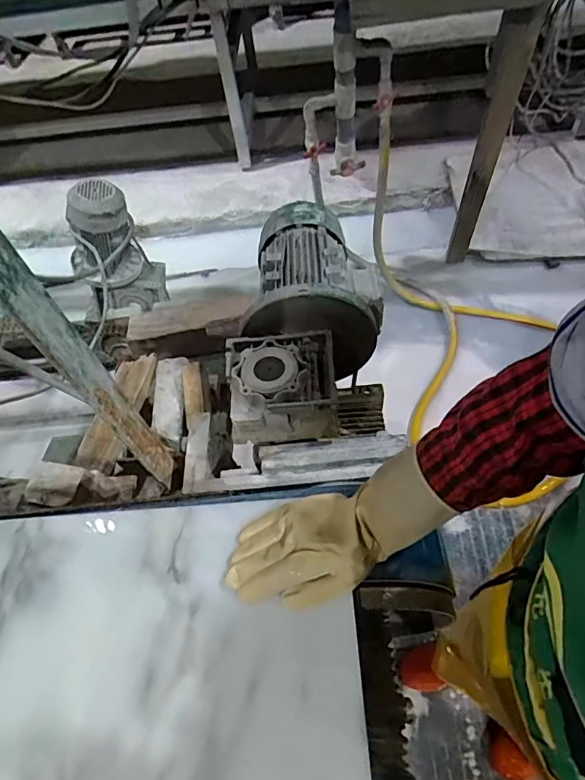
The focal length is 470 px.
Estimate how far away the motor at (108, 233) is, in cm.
133.9
